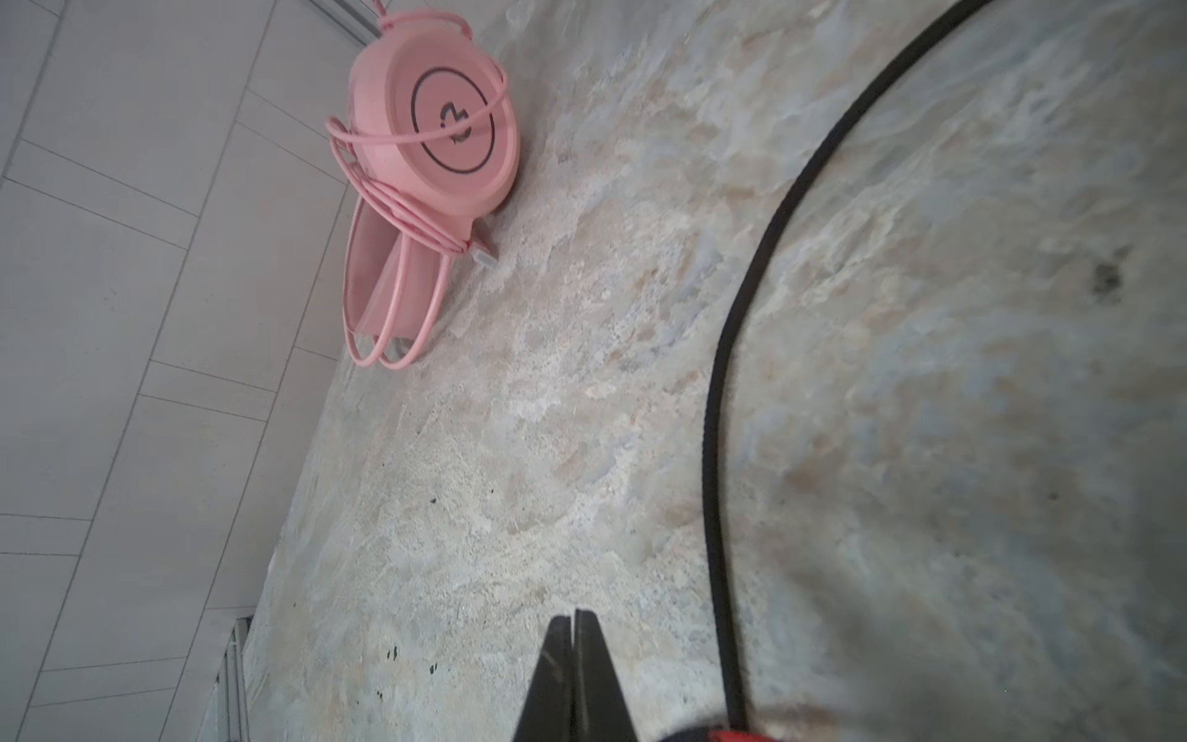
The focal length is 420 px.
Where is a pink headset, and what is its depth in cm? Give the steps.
Pixel: (430, 137)
Edges: (354, 187), (516, 173)
Size in pixels = √((516 - 354)² + (187 - 173)²) = 163 px
Actual size ≈ 9.9 cm
Depth = focal length × actual size / size in pixels = 420 × 9.9 / 163 = 25.5 cm
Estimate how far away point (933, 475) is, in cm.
9.8
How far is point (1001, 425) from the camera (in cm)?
9.2
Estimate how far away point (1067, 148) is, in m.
0.096
